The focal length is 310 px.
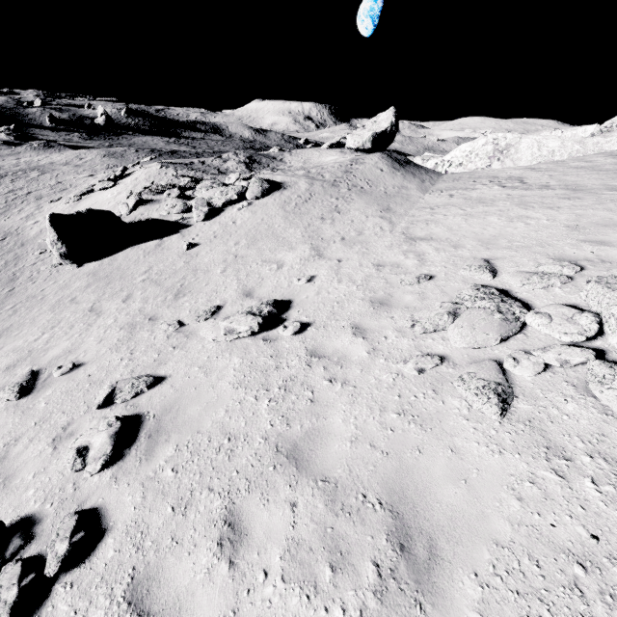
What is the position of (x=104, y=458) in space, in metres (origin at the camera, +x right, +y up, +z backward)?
(-3.27, -2.41, -4.95)

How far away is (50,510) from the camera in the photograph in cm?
450

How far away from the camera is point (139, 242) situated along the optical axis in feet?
48.3

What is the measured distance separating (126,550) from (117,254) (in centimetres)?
1353

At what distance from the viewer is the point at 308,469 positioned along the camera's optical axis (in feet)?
13.6

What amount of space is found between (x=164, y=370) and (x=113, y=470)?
2.32m

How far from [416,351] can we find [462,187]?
43.2 ft

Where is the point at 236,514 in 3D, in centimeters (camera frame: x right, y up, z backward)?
(-90, -259, -388)

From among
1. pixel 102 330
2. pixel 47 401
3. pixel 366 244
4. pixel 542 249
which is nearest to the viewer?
pixel 47 401

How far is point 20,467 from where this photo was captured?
5320 millimetres

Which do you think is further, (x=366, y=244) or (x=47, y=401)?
(x=366, y=244)

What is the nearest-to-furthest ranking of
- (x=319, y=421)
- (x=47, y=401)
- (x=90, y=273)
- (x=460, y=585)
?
(x=460, y=585), (x=319, y=421), (x=47, y=401), (x=90, y=273)

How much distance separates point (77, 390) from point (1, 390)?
2.23 metres

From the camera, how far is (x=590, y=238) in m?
7.51

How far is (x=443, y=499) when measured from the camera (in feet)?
11.3

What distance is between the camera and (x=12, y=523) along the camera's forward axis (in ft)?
14.6

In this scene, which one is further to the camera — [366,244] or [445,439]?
[366,244]

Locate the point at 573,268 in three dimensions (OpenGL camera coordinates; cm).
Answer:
(551, 83, -643)

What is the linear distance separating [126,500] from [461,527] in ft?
14.3

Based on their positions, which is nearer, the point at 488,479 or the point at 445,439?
the point at 488,479

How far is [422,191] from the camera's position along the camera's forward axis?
53.0ft

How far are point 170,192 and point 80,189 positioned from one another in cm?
1289

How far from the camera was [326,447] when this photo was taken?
437 centimetres
